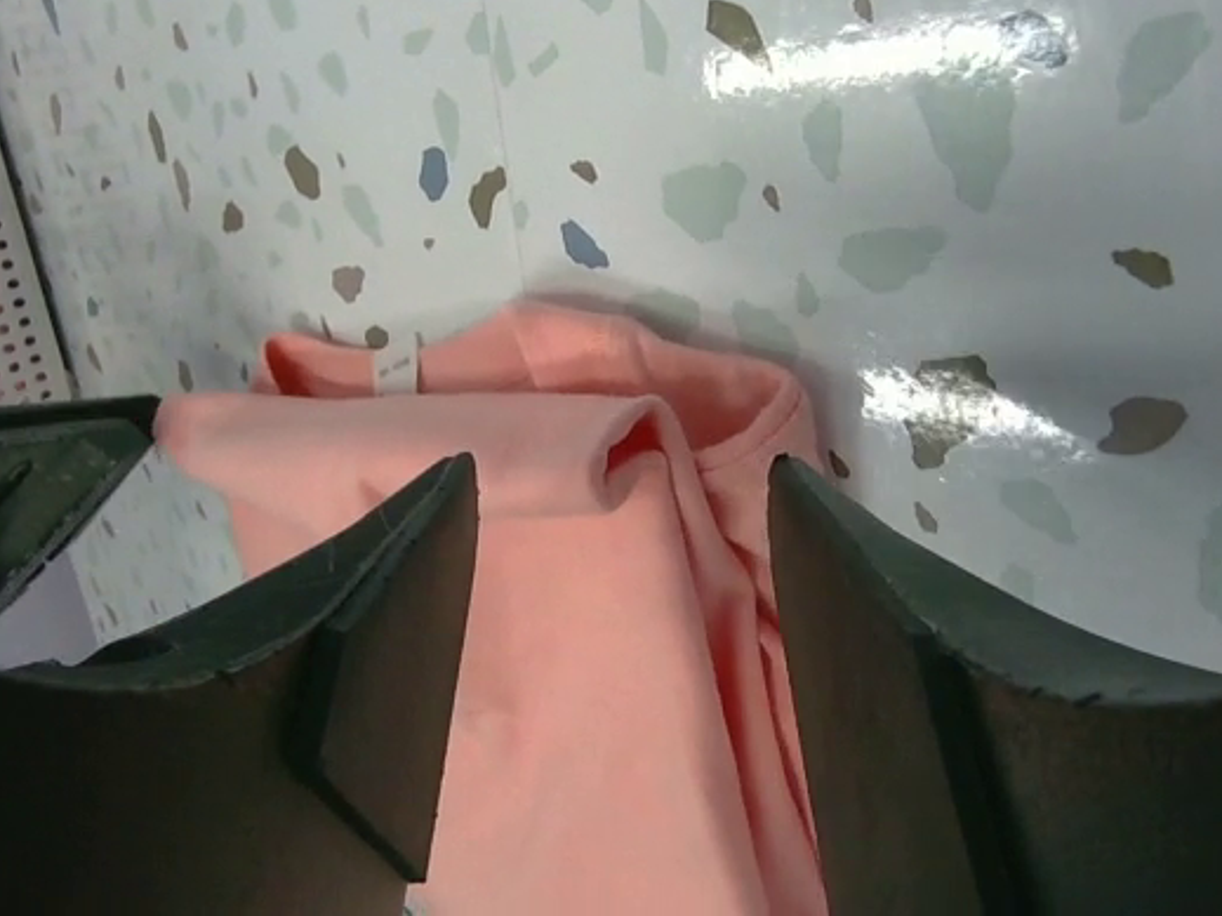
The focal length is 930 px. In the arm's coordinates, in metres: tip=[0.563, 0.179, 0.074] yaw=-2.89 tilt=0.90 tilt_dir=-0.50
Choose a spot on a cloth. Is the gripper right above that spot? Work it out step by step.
Cloth: pixel (622, 775)
Going straight down, the gripper lands at: (771, 407)
Offset right in the picture ≈ -0.028 m
Offset up in the picture ≈ -0.096 m
Picture right, in the arm's axes = (cos(yaw), sin(yaw)) = (cos(-2.89), sin(-2.89)) = (-0.969, -0.249)
Picture up, in the arm's axes = (-sin(yaw), cos(yaw)) = (0.249, -0.969)
Move = offset right × picture right + offset up × picture up = -0.028 × (-0.969, -0.249) + (-0.096) × (0.249, -0.969) = (0.003, 0.100) m
New position = tip + move = (0.563, 0.179) + (0.003, 0.100) = (0.566, 0.279) m
Distance to move = √(0.003² + 0.100²) = 0.100 m
Lined up (within 0.02 m)? 0.100 ≥ 0.02, so no
